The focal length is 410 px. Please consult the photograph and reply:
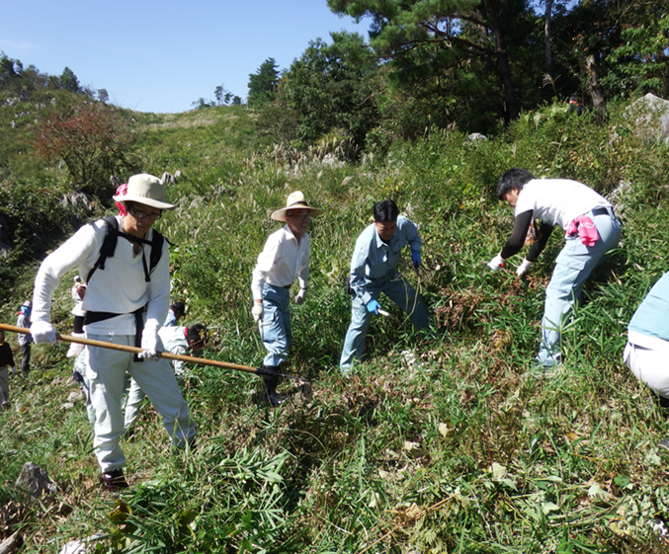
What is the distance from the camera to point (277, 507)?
254cm

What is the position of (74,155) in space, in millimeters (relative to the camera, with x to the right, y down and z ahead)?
(-9269, -4335, 14633)

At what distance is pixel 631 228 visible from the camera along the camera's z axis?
3998 mm

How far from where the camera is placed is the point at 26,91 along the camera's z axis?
2817 cm

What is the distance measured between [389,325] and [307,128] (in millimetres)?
10192

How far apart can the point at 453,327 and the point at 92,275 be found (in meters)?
3.01

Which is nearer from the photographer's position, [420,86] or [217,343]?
[217,343]

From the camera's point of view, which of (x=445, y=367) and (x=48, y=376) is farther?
(x=48, y=376)

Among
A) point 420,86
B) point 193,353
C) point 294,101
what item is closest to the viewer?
point 193,353

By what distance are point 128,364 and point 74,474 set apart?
37.4 inches

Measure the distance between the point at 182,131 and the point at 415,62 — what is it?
18.5 m

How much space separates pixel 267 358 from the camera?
3789mm

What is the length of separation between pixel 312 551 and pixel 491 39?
1058cm

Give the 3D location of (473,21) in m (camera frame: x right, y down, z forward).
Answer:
(2.80, -5.14, 8.23)

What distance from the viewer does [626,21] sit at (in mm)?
9930

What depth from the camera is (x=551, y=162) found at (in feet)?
17.4

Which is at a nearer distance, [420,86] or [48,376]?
[48,376]

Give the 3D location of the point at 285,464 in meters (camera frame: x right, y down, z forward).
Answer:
(-0.34, 1.28, 2.79)

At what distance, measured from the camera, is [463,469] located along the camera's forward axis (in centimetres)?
249

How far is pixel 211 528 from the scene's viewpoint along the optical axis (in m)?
2.22

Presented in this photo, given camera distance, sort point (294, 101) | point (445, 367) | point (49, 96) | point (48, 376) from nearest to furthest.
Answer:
1. point (445, 367)
2. point (48, 376)
3. point (294, 101)
4. point (49, 96)

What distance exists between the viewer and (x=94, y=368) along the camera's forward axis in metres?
2.62

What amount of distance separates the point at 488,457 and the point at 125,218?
8.91 feet
